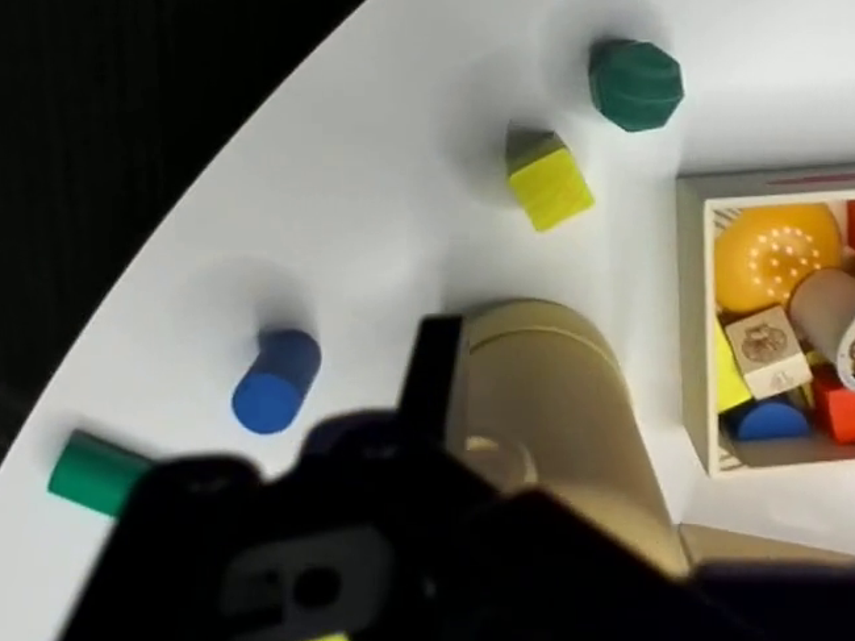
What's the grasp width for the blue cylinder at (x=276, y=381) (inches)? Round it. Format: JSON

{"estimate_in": 1}

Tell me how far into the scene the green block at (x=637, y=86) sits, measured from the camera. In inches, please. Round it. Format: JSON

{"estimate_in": 17}

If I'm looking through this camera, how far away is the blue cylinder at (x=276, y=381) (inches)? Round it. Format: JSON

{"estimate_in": 17}

